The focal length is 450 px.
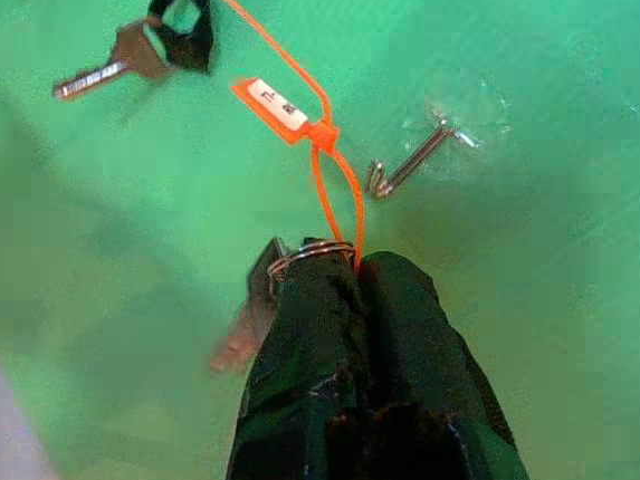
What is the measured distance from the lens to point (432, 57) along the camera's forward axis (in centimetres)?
11.0

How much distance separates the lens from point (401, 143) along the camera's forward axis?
0.390 ft

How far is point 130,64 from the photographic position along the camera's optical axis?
0.144 metres

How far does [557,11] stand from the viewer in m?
0.095

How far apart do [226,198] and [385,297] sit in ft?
0.295

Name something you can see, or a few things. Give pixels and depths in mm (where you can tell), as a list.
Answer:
- key ring (311, 252)
- orange tag (275, 107): 99 mm
- silver key (245, 325)

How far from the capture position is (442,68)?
0.110m

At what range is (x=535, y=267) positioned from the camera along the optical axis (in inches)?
4.29

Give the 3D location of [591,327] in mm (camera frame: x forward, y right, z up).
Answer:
(106, 63, -20)

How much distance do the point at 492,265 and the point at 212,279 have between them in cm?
10.0

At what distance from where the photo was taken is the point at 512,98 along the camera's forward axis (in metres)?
0.104

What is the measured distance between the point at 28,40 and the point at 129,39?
0.293ft

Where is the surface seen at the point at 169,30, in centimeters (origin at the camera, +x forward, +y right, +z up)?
(14.1, -4.8, 6.7)

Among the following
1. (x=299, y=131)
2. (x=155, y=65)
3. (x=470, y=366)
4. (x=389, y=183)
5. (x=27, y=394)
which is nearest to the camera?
(x=470, y=366)

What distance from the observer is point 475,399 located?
0.210 feet

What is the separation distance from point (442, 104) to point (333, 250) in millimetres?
47

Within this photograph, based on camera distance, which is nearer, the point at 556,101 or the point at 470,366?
the point at 470,366

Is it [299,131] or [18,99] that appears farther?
[18,99]
